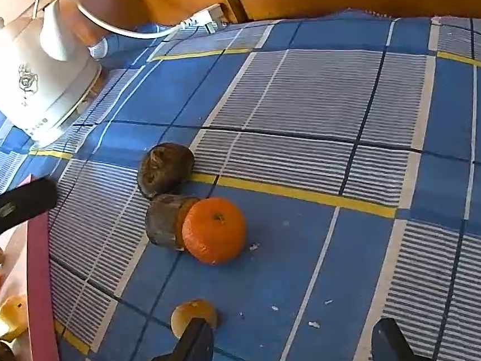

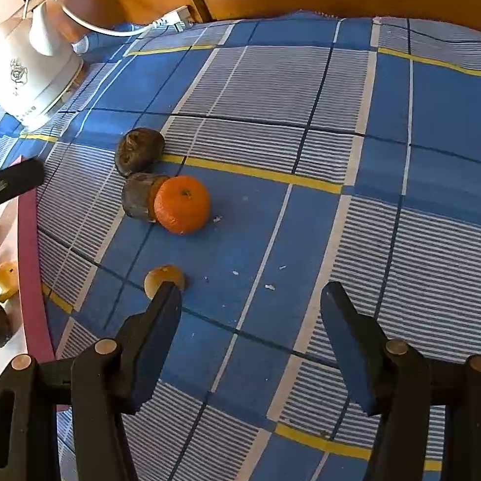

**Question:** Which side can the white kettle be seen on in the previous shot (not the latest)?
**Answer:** Left.

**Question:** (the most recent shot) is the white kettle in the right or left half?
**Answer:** Left.

